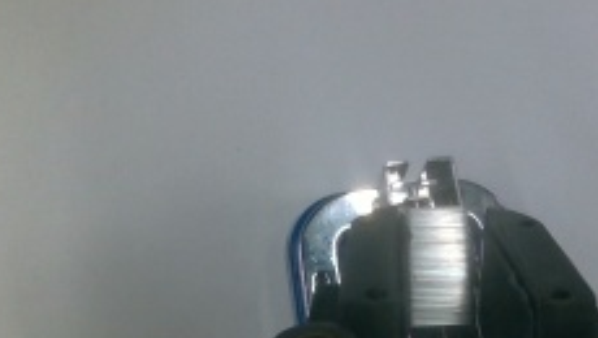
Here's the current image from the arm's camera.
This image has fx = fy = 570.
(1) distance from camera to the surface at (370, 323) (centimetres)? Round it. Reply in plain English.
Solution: The surface at (370, 323) appears at a camera distance of 7 centimetres.
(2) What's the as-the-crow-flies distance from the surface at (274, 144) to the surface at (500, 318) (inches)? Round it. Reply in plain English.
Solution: Going straight from the surface at (274, 144) to the surface at (500, 318) covers 4 inches.
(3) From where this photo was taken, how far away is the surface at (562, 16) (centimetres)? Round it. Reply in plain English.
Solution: Measured from the camera, the surface at (562, 16) is 17 centimetres away.
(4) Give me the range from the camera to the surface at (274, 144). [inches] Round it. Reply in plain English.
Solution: The surface at (274, 144) is at a depth of 6 inches.
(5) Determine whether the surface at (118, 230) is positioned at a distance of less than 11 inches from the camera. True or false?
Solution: true
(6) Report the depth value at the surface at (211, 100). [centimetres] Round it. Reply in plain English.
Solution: The z-distance from the camera to the surface at (211, 100) is 17 centimetres.
